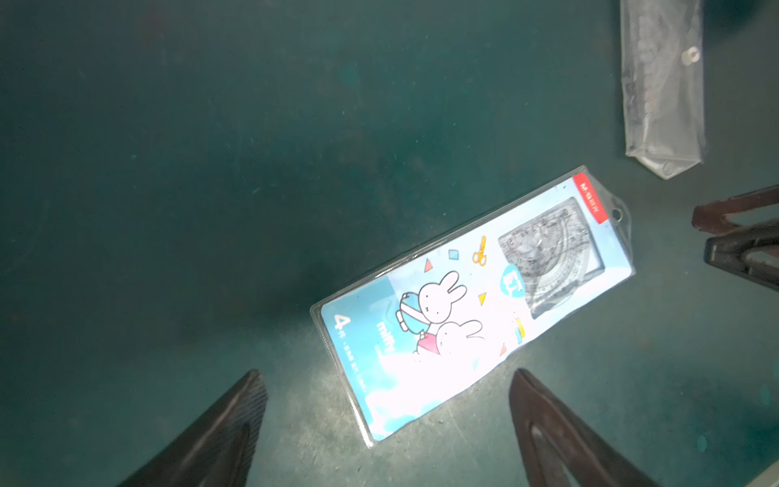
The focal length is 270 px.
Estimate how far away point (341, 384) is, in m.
0.160
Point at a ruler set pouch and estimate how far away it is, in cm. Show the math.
Position in the image: (434, 318)
Endpoints: (445, 235), (511, 352)
Size in the image = sqrt((511 - 445)^2 + (352 - 235)^2) = 134 px
Actual size ≈ 8.8 cm
Distance = focal length * actual size / size in the image = 270 * 8.8 / 134 = 17.7 cm
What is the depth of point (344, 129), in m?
0.167
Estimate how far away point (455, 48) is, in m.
0.187
